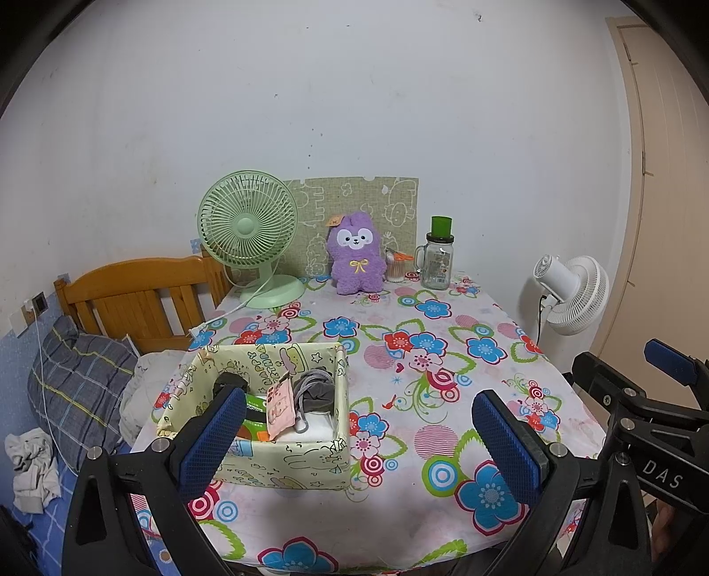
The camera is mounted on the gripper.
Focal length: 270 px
Estimate the distance from the camera to the spot at 518,118. Report lengths in mm. -> 587 mm from the camera.
Need the farther of the spot at 224,328 and the spot at 569,220 from the camera. -> The spot at 569,220, by depth.
Estimate the real-world distance between the spot at 255,222 and the spot at 569,220. Report lengths in mm. -> About 1051 mm apart.
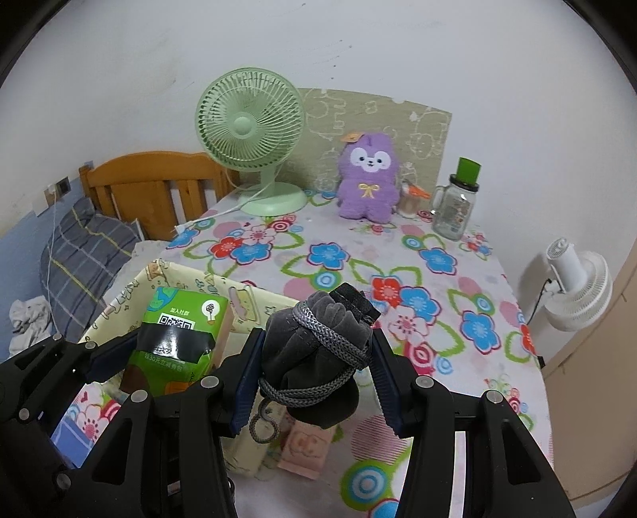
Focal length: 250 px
Estimate the distance from the camera to the spot at 463,344. Report lengths in mm. -> 291 mm from the camera.
Need the farther of the spot at 502,206 and the spot at 178,312 from the camera. -> The spot at 502,206, by depth.
Estimate the real-world distance between the spot at 116,208 and the spot at 463,344. Report lengths in mm. -> About 1303 mm apart.
